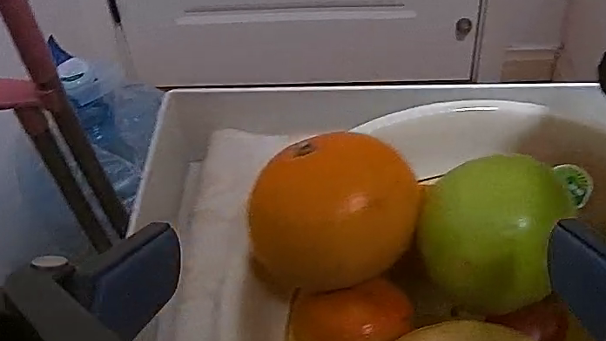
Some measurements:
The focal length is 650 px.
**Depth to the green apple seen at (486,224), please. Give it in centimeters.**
Around 18.9 cm.

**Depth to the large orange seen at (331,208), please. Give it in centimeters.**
Around 19.4 cm.

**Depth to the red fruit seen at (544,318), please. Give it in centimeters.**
Around 19.8 cm.

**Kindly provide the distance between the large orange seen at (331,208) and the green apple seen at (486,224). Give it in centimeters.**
Around 4.7 cm.

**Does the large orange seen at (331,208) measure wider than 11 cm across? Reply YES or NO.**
NO.

